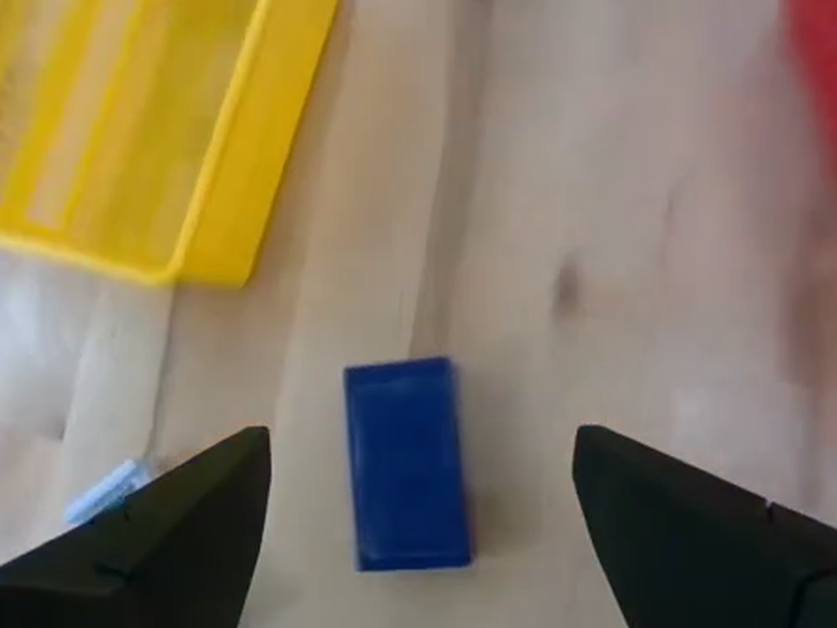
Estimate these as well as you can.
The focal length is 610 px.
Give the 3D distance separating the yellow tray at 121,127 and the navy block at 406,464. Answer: 177 millimeters
